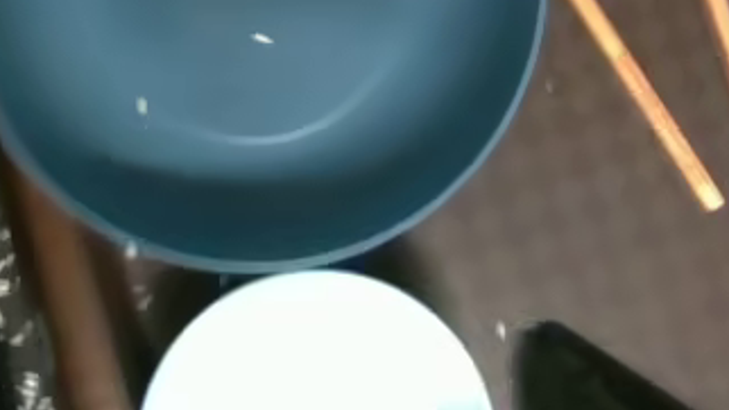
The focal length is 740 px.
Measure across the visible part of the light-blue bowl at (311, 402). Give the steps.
True size ≈ 11.3 cm
Opposite edges: (148, 389), (485, 389)
Apparent size = 485 − 148 = 337 px
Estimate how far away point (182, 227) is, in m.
0.26
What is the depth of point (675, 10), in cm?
29.6
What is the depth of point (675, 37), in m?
0.29
